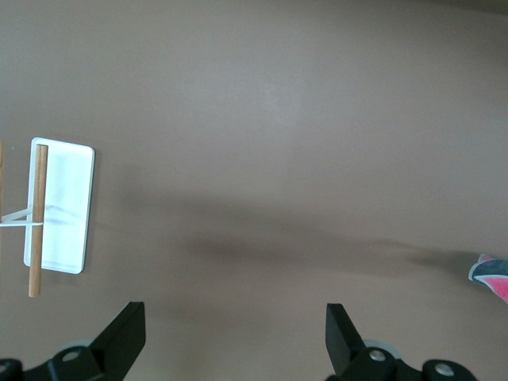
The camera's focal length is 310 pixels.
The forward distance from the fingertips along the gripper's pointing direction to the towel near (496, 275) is 10.0 inches.
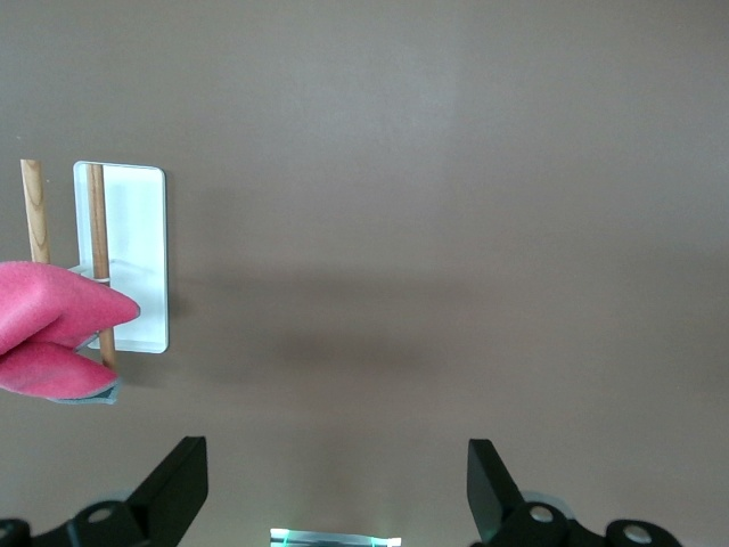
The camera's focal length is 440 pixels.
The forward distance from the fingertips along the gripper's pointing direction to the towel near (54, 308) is 9.5 inches.
